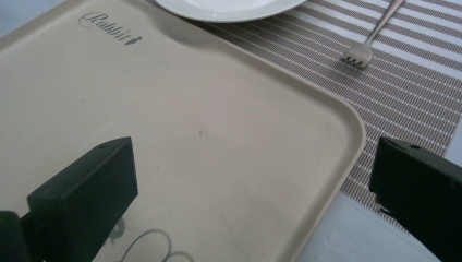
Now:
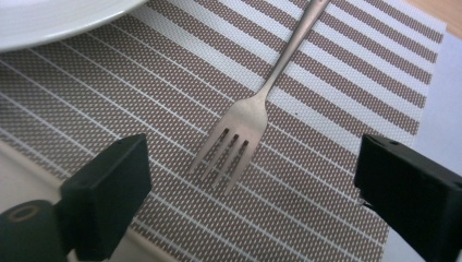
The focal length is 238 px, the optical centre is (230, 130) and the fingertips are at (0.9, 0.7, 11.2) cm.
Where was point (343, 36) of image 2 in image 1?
[419, 13]
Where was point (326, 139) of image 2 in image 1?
[413, 63]
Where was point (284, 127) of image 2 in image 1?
[383, 58]
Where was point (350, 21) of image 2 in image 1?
[423, 4]
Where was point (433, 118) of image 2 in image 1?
out of view
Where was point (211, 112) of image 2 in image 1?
[339, 53]
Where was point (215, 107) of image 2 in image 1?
[340, 50]
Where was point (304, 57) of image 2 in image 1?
[393, 26]
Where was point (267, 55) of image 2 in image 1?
[368, 26]
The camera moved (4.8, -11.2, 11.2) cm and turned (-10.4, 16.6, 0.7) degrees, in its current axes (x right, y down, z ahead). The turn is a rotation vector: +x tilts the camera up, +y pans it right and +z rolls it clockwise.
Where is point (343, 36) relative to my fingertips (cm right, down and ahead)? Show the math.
In image 1: (419, 13)
Lens distortion: small
Corrected for the turn = (419, 13) rotated by (10.4, -16.6, -0.7) degrees = (337, -22)
Shift in y = -22 - 36 = -58 px
Pixels from centre = -22 - 130 = -152 px
Depth = (focal length · move down - pixels from centre · move ahead) / shift = (238 · (-11.2) - (-152) · 11.2) / (-58) = (-2665.6 - (-1702.4)) / (-58) = -963.2 / (-58) = 16.6 cm
Right of the camera = (x - centre x) · depth / focal length = (343 - 230) · 16.6 / 238 = 7.9 cm
Down from the camera = (y - centre y) · depth / focal length = (36 - 130) · 16.6 / 238 = -6.6 cm
From the fingertips = (right, down, depth) - fingertips = (7.9, -6.6, 16.6) - (0.9, 0.7, 11.2) = (7.0, -7.3, 5.4) cm
Would the fingertips close on that exact spot? no
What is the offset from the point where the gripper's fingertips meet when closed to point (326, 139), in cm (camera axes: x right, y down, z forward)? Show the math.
In image 1: (413, 63)
Lens distortion: small
Corrected for the turn = (413, 63) rotated by (10.4, -16.6, -0.7) degrees = (328, 26)
Shift in y = 26 - 139 = -113 px
Pixels from centre = 26 - 130 = -104 px
Depth = (focal length · move down - pixels from centre · move ahead) / shift = (238 · (-11.2) - (-104) · 11.2) / (-113) = (-2665.6 - (-1164.8)) / (-113) = -1500.8 / (-113) = 13.3 cm
Right of the camera = (x - centre x) · depth / focal length = (326 - 230) · 13.3 / 238 = 5.4 cm
Down from the camera = (y - centre y) · depth / focal length = (139 - 130) · 13.3 / 238 = 0.5 cm
From the fingertips = (right, down, depth) - fingertips = (5.4, 0.5, 13.3) - (0.9, 0.7, 11.2) = (4.5, -0.2, 2.1) cm
Would the fingertips close on that exact spot? no
